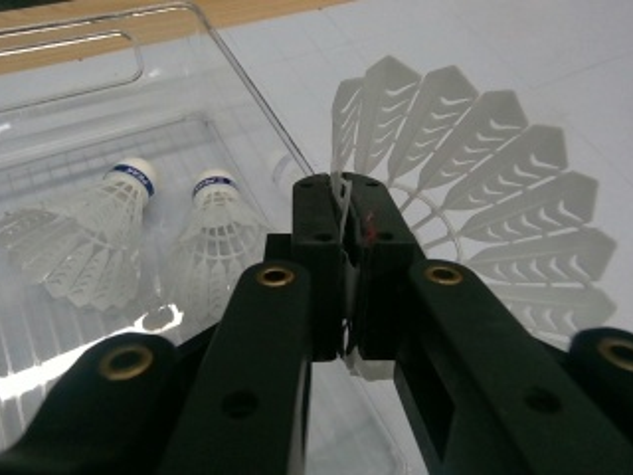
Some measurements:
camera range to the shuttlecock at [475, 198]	15.3 centimeters
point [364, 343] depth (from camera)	8.7 centimeters
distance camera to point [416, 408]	7.7 centimeters
